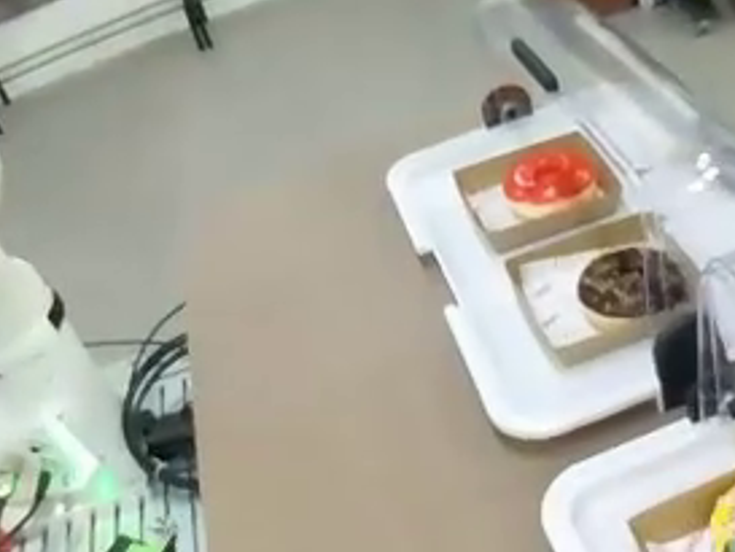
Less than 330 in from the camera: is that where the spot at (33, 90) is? Yes
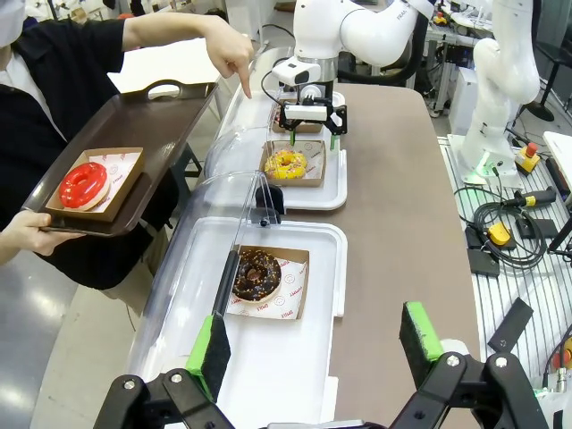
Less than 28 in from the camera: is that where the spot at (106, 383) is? No
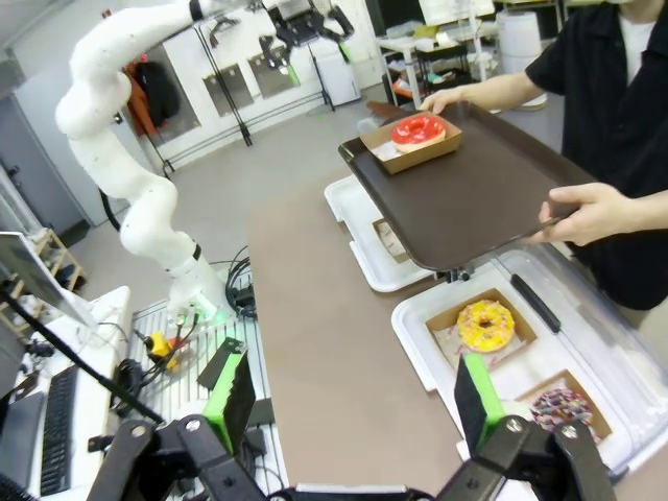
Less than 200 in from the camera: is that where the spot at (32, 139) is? Yes
